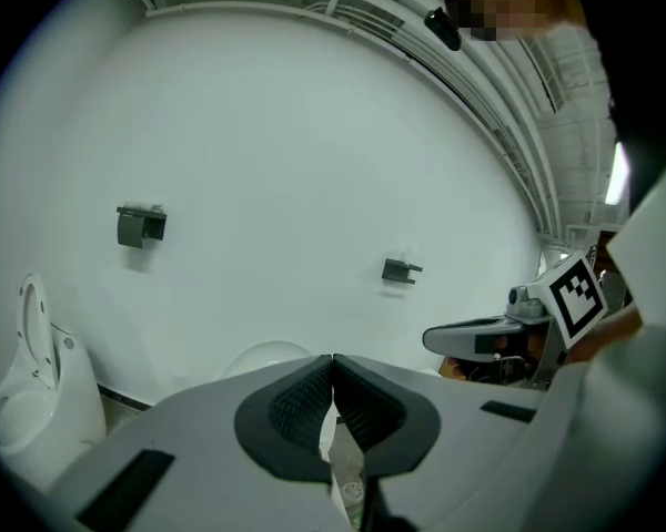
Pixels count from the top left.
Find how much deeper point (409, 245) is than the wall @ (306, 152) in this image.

~169 millimetres

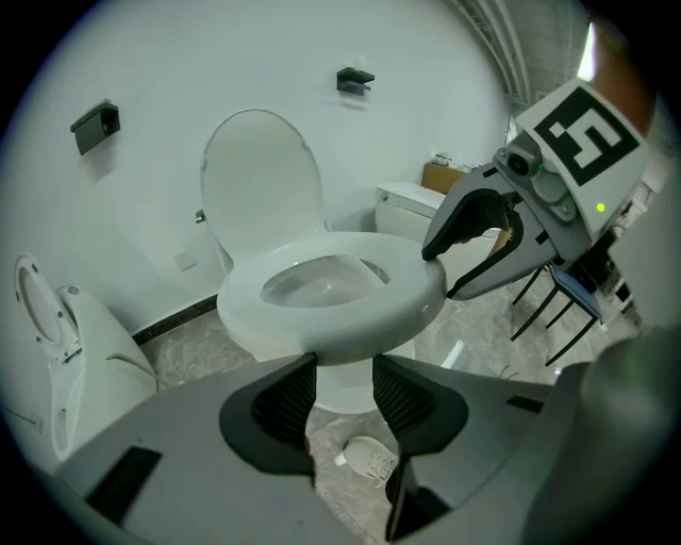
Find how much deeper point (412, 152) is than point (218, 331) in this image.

~315 millimetres

